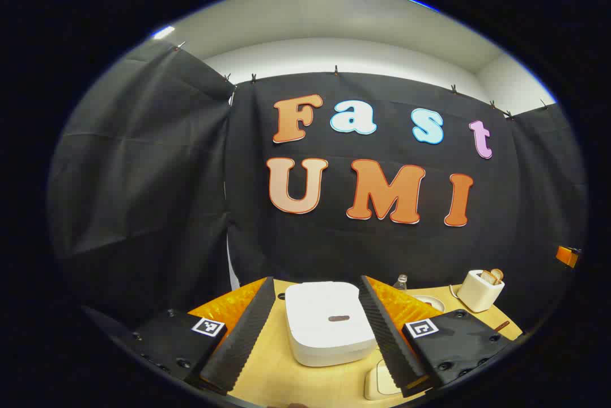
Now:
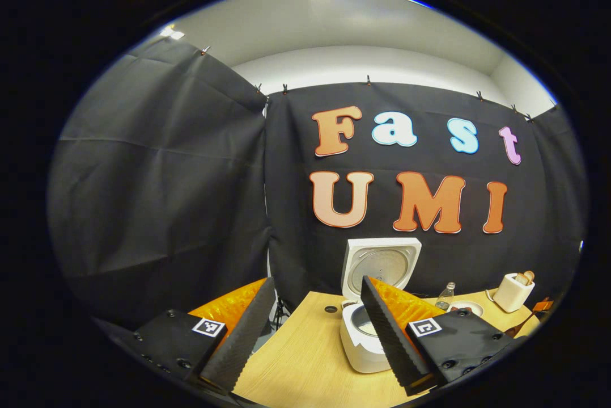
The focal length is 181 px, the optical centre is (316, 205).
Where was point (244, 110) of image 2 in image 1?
[209, 100]
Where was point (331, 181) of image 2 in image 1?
[286, 167]
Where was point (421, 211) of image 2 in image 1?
[376, 200]
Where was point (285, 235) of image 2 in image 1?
[243, 221]
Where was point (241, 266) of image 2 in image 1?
[199, 250]
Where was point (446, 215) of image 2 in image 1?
[403, 205]
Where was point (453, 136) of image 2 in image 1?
[416, 126]
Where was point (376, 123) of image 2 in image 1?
[335, 111]
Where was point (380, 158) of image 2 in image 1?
[336, 145]
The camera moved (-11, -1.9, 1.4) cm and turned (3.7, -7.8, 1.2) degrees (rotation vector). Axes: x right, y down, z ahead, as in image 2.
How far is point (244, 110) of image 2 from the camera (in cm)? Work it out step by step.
Match in image 1: (209, 100)
Lens distortion: too large to triangulate
Depth: about 83.2 cm
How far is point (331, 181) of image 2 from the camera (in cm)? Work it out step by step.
Match in image 1: (286, 167)
Lens distortion: too large to triangulate
Depth: about 91.9 cm
